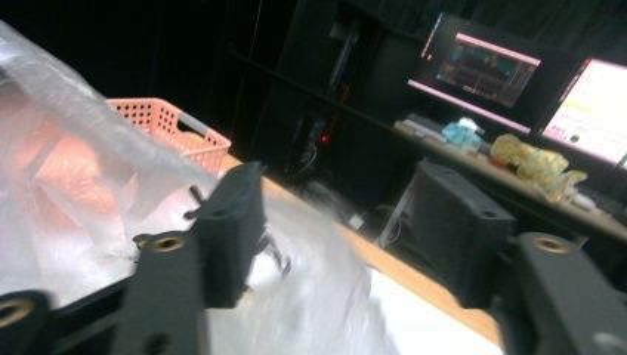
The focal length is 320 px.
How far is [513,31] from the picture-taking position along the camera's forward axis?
66.59 inches

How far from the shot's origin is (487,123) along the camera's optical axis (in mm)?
1479

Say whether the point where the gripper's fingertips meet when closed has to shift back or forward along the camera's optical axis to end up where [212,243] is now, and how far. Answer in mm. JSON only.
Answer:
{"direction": "back", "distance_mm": 40}

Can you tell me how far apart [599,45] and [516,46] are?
1.678 feet

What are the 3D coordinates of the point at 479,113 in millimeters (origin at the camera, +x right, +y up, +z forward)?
(775, 297, 1486)

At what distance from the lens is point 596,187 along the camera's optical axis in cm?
129.1

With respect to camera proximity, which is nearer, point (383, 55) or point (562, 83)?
point (562, 83)

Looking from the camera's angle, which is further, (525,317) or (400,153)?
(400,153)

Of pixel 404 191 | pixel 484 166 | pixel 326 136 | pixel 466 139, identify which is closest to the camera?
pixel 484 166

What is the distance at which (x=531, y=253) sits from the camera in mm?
63

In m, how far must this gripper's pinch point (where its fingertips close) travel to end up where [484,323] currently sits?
0.522

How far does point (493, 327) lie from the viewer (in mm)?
501

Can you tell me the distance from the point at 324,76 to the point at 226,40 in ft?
2.233

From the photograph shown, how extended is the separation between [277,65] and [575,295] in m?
1.696

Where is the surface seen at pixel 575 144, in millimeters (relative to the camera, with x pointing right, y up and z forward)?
(1078, 135, 1307)

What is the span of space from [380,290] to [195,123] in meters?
0.434

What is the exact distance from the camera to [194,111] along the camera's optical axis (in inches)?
61.37

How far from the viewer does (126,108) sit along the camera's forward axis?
0.599m

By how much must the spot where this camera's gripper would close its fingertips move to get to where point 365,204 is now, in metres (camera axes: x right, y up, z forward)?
(0.312, -0.162, 1.843)

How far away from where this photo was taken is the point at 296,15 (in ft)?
5.102

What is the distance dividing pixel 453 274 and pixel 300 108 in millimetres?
1768

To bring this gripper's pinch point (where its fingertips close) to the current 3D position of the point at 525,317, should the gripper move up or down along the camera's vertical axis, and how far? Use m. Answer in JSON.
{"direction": "down", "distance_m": 0.022}

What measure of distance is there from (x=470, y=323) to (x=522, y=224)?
124.1 centimetres

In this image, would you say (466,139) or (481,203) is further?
(466,139)

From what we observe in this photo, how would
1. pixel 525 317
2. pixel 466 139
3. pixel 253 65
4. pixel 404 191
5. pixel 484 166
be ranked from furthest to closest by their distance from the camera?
1. pixel 404 191
2. pixel 253 65
3. pixel 466 139
4. pixel 484 166
5. pixel 525 317

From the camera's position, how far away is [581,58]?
1.284 m

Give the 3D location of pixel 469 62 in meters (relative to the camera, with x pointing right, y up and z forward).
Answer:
(0.721, 0.527, 1.473)
